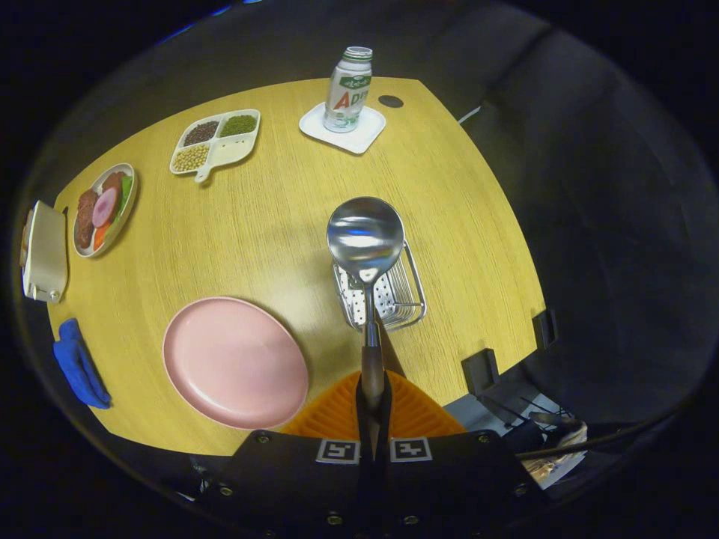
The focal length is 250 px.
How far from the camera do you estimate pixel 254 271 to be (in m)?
0.30

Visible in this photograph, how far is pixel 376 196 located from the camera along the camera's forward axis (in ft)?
1.18

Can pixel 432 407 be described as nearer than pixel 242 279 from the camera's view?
Yes

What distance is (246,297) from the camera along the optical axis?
0.970 feet

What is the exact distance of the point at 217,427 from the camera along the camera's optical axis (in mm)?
239

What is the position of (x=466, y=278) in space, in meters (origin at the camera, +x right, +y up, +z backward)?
(0.163, -0.014, -0.351)

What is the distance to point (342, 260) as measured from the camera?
13.7cm

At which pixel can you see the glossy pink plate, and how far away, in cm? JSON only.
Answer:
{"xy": [234, 361], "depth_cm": 26.7}

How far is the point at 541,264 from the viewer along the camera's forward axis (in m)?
0.54

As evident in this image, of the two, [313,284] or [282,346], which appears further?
[313,284]

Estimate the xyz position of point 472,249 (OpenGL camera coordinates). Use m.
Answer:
(0.180, 0.038, -0.364)

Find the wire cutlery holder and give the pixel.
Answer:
(399,292)

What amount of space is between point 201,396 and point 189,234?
0.27m

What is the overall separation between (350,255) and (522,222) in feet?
2.23

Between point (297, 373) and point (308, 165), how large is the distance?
0.35 m

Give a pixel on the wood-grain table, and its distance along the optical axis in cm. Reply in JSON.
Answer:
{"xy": [266, 224], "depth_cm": 32.2}

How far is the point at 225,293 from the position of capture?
0.957ft

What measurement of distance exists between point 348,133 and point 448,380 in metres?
0.50

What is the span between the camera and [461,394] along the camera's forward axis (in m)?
0.31

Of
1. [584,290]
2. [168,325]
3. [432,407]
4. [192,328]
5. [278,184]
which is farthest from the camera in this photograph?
[584,290]
